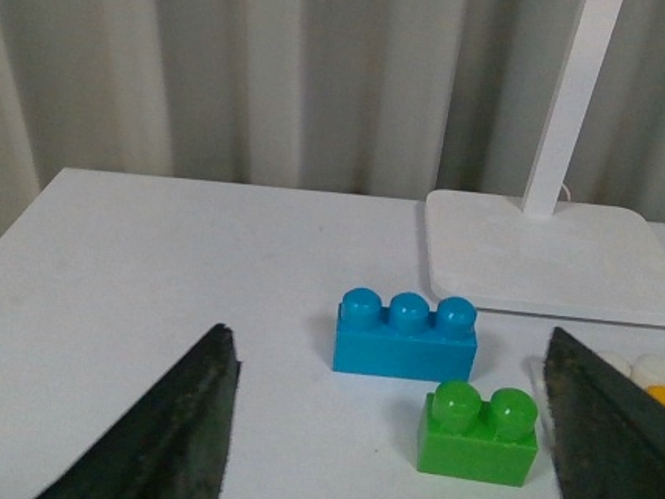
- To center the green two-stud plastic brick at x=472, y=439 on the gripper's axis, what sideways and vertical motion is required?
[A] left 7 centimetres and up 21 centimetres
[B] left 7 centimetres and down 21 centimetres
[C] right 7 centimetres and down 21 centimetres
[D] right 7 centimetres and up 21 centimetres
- [C]
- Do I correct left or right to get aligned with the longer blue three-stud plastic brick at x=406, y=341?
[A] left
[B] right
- [B]
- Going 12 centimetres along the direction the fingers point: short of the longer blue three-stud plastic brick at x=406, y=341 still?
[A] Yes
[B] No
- [A]
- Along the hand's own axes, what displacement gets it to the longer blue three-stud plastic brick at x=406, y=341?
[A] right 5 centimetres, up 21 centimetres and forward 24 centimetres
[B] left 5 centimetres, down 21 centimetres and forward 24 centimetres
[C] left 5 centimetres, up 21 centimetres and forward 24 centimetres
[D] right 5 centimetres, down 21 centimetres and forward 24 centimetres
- [D]
